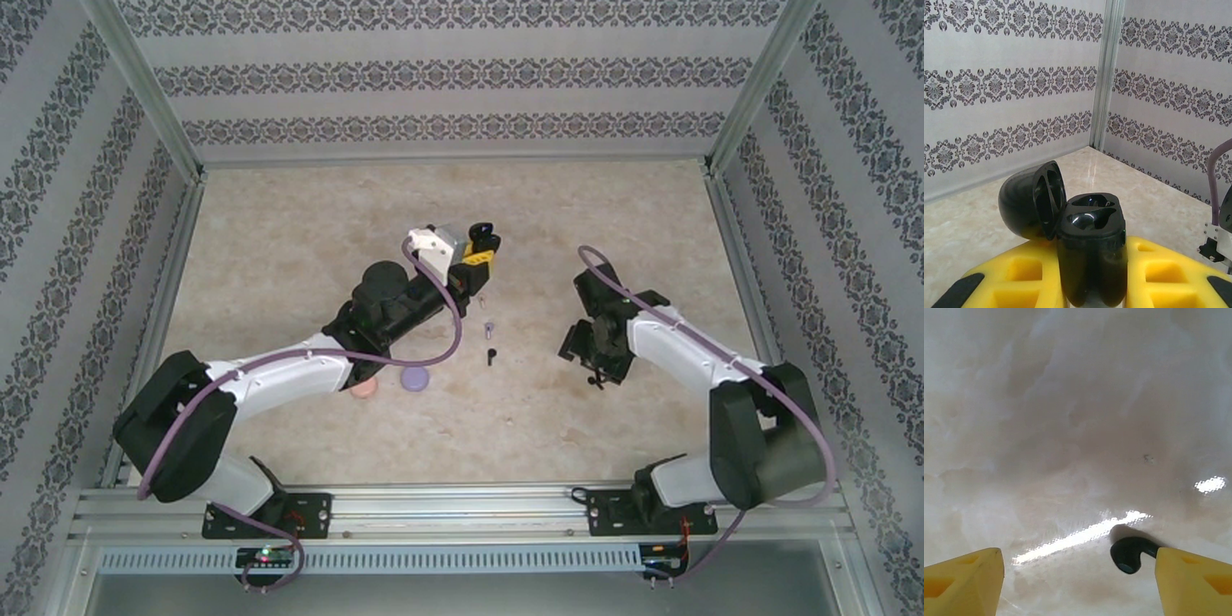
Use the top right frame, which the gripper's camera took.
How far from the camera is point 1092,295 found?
70 mm

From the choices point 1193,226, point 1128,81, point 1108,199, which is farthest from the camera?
point 1128,81

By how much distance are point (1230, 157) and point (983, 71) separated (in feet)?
1.895

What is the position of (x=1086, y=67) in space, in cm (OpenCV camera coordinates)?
(2.5, -24.3, 71.2)

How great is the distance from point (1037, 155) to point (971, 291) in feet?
2.132

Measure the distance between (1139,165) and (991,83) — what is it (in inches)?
18.53

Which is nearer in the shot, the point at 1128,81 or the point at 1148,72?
the point at 1148,72

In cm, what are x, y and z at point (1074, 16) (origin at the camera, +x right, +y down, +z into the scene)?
(-1.0, -33.5, 61.6)

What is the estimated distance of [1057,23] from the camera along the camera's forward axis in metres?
0.592

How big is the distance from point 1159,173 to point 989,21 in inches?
22.11

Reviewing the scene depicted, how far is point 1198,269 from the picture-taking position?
6.5 cm

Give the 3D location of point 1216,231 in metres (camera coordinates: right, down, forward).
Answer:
(0.151, 0.085, 0.264)

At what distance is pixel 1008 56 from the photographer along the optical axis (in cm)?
54.2

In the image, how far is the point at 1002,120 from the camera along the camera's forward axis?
589 millimetres

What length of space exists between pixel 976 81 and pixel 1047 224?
0.505 m

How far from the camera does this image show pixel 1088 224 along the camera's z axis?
0.270 ft

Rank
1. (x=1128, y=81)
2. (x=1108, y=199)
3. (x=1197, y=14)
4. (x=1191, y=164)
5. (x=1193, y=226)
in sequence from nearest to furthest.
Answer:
(x=1108, y=199)
(x=1193, y=226)
(x=1197, y=14)
(x=1191, y=164)
(x=1128, y=81)

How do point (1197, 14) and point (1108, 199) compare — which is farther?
point (1197, 14)

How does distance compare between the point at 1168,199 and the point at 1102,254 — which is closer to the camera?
the point at 1102,254

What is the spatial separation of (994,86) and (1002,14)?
14.0 cm

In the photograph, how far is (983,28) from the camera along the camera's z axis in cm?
48.5

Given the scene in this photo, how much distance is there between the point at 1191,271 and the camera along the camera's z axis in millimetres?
65

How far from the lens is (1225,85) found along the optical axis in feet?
1.776
